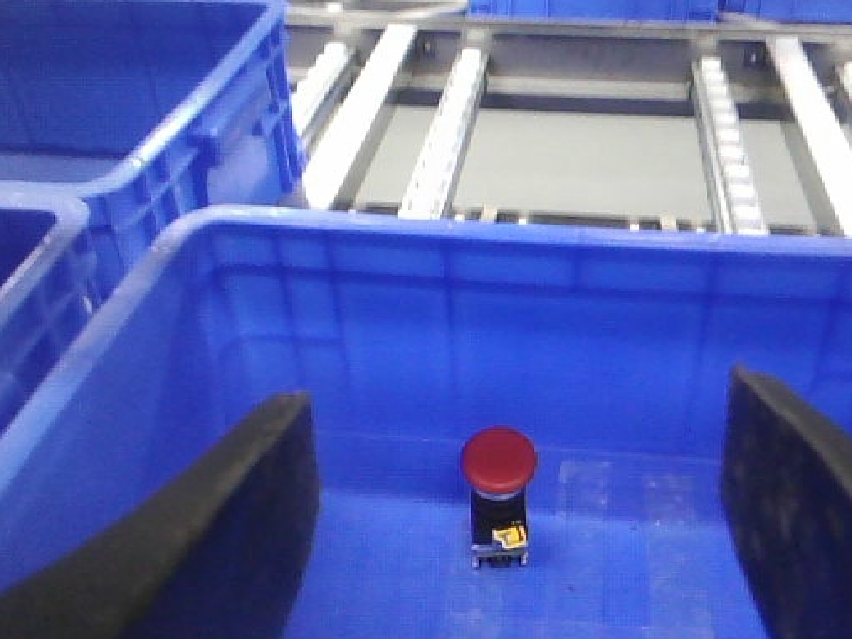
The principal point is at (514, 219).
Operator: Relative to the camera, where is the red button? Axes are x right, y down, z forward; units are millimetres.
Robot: -8, 118, 413
